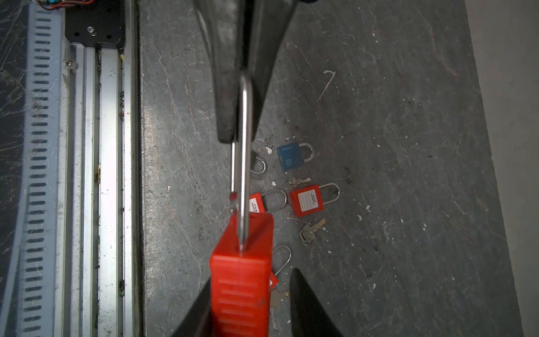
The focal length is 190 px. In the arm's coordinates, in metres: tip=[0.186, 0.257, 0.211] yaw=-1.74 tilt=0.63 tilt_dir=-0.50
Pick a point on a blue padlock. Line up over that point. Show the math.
Blue padlock: pixel (290, 156)
Where the gripper would land: (255, 276)
Offset right in the image ≈ 0.102 m
Offset up in the image ≈ 0.093 m
Image right, in the arm's axes = (cos(yaw), sin(yaw)) = (cos(-1.74), sin(-1.74)) = (-0.168, -0.986)
Image up, in the arm's axes = (-sin(yaw), cos(yaw)) = (0.986, -0.168)
Move = offset right * image right + offset up * image up = 0.102 * (-0.168, -0.986) + 0.093 * (0.986, -0.168) = (0.075, -0.116) m
New position = tip + move = (0.186, 0.257) + (0.075, -0.116) = (0.261, 0.141) m
Distance to move = sqrt(0.075^2 + (-0.116)^2) = 0.138 m
Lined up before the move (within 0.02 m)? 0.138 >= 0.02, so no
